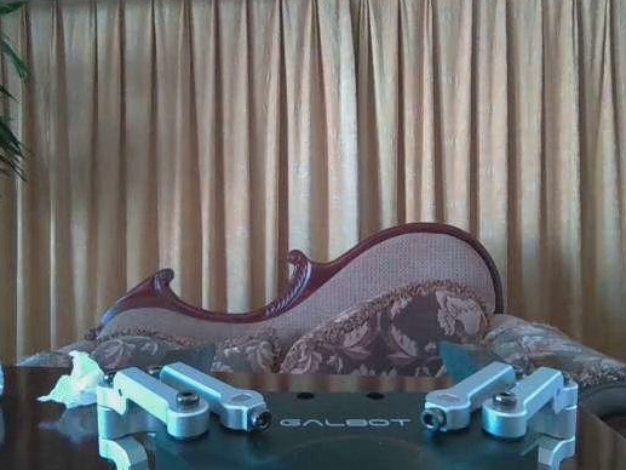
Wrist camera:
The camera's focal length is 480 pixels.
1. Depth to point (x=57, y=242), please. Round it. Don't use digits.
eight feet
2. quick check: point (x=482, y=15) or point (x=49, y=407) closer to cam?
point (x=49, y=407)
3. How far is point (x=176, y=21) from where the picture was taken? Round it. Don't use digits.
eight feet
